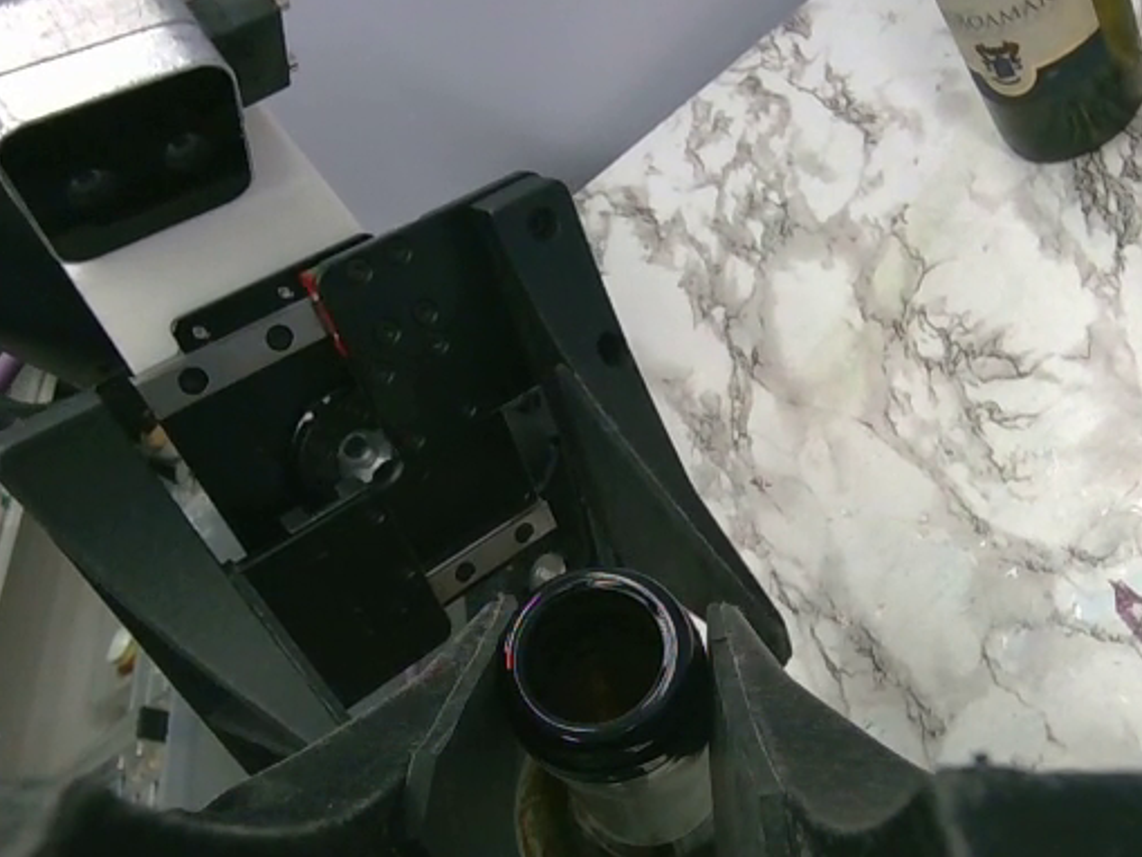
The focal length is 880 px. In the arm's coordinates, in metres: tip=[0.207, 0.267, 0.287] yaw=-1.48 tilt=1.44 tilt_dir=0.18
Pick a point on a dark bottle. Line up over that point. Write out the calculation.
Dark bottle: pixel (1044, 32)
Where the gripper would land: (1048, 851)
Offset right in the picture ≈ 0.101 m
Offset up in the picture ≈ 0.323 m
Picture right, in the arm's axes = (cos(yaw), sin(yaw)) = (cos(-1.48), sin(-1.48)) = (0.091, -0.996)
Picture up, in the arm's axes = (-sin(yaw), cos(yaw)) = (0.996, 0.091)
Move = offset right × picture right + offset up × picture up = 0.101 × (0.091, -0.996) + 0.323 × (0.996, 0.091) = (0.331, -0.071) m
Goal = tip + move = (0.207, 0.267) + (0.331, -0.071) = (0.538, 0.196) m
Distance to move = √(0.331² + (-0.071)²) = 0.339 m
Already lined up (within 0.02 m)? 0.339 ≥ 0.02, so no
